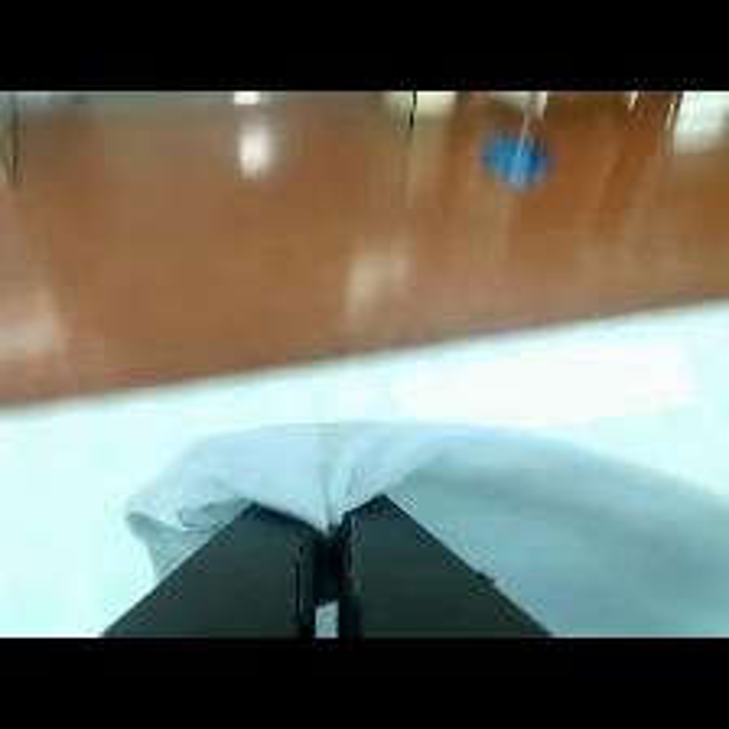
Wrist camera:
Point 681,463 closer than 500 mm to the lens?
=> No
